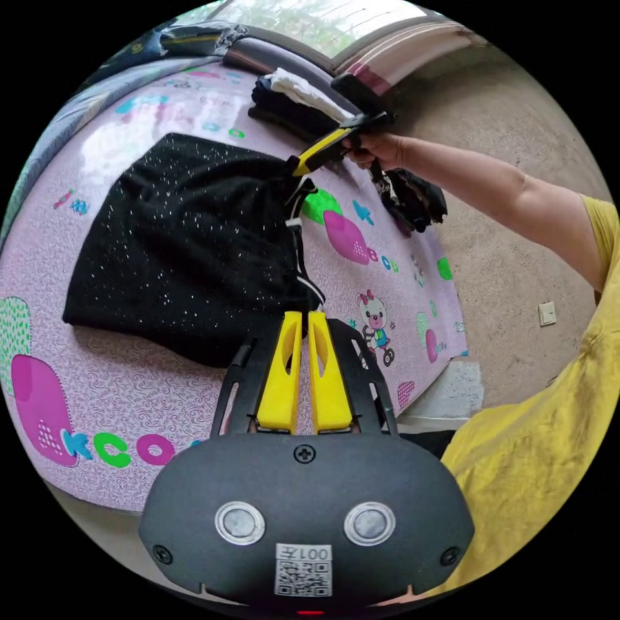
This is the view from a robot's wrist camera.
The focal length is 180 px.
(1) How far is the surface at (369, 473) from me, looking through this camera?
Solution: 0.040 m
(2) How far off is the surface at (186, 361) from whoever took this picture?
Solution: 0.137 m
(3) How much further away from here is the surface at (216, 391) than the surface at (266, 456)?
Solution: 0.103 m
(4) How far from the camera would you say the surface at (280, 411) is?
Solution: 0.065 m
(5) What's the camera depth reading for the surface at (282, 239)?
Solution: 0.217 m
